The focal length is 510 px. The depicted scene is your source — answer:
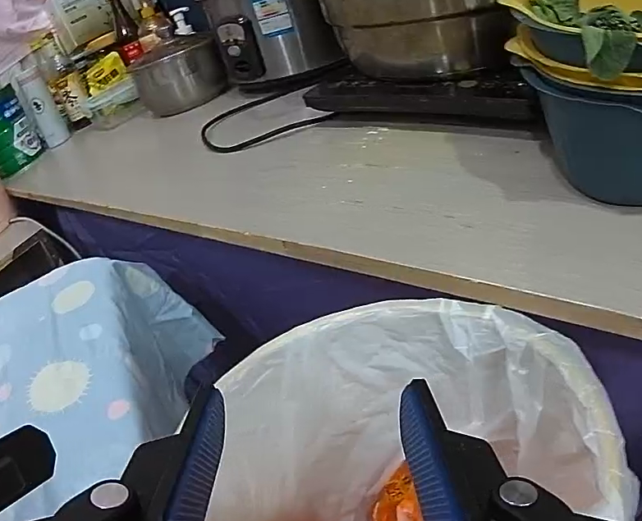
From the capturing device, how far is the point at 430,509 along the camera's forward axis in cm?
8.6

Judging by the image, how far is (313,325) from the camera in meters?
0.34

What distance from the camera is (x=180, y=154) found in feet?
2.20

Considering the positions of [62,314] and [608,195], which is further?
[62,314]

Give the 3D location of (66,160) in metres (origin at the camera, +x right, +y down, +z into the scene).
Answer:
(-0.482, -0.193, 0.872)

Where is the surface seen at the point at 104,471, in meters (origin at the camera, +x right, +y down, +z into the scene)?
(-0.151, 0.146, 0.311)

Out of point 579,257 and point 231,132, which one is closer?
point 579,257

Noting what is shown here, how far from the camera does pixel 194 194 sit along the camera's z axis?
540mm

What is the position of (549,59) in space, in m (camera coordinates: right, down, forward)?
(0.153, -0.135, 0.297)

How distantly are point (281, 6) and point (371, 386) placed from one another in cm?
57.2

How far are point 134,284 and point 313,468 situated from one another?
32.5cm

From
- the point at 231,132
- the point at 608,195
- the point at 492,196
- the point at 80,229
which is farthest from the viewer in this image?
the point at 80,229

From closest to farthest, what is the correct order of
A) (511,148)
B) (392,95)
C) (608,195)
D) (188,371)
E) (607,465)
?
(607,465)
(608,195)
(511,148)
(392,95)
(188,371)

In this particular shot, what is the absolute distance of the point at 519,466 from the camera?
292 millimetres

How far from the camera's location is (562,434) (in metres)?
0.26

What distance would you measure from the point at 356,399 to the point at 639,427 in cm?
26.6

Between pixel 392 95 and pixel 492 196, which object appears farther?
pixel 392 95

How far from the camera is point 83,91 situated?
103.4 centimetres

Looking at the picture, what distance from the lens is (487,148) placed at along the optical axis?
0.45 meters

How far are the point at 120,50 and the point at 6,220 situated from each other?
0.49 meters

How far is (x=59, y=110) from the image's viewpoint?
3.319 ft

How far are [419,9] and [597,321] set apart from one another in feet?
1.11

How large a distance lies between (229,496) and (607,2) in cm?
51.8
